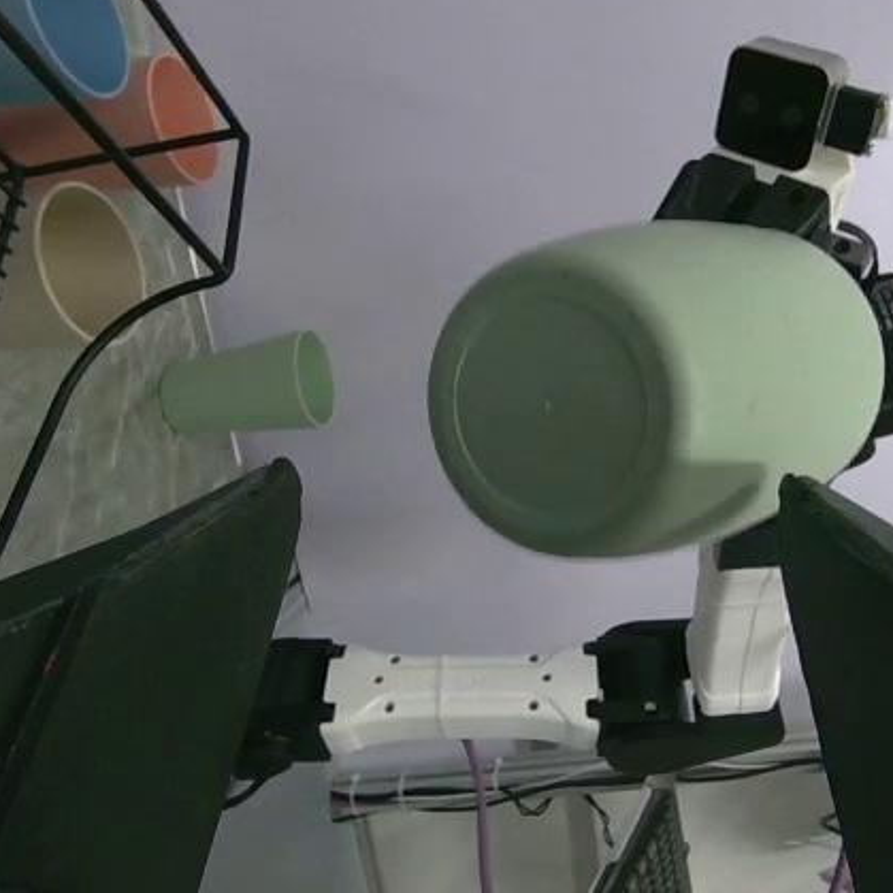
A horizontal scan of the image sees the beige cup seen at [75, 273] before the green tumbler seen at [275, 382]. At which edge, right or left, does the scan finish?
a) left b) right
b
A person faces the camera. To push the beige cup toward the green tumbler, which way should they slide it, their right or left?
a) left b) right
a
